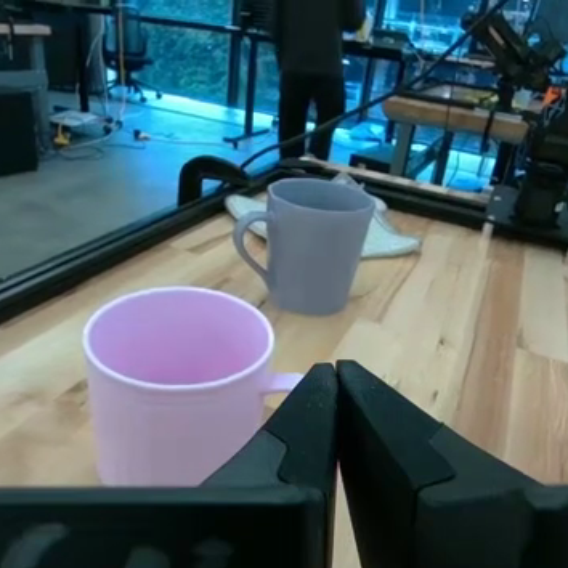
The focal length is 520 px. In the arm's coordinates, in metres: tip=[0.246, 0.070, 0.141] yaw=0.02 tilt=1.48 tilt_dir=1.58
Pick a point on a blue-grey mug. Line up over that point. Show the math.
Blue-grey mug: pixel (312, 241)
Where the gripper would land: below the image
Error right in the image ≈ 0.019 m
Error up in the image ≈ 0.295 m
Image right, in the arm's axes = (cos(yaw), sin(yaw)) = (cos(0.02), sin(0.02)) = (1.000, 0.020)
Image up, in the arm's axes = (-sin(yaw), cos(yaw)) = (-0.020, 1.000)
Move = error right × image right + error up × image up = 0.019 × (1.000, 0.020) + 0.295 × (-0.020, 1.000) = (0.013, 0.295) m
Target = tip + move = (0.246, 0.070) + (0.013, 0.295) = (0.259, 0.365) m
Distance to move = √(0.013² + 0.295²) = 0.295 m
Lined up before moving (within 0.02 m)? 0.295 ≥ 0.02, so no
